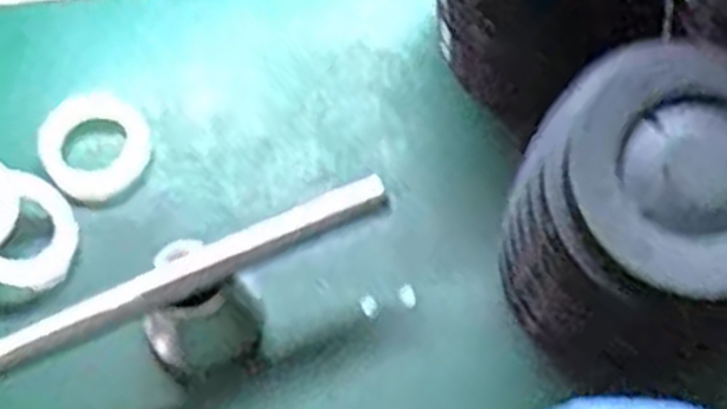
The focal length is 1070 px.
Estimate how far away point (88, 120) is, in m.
0.57
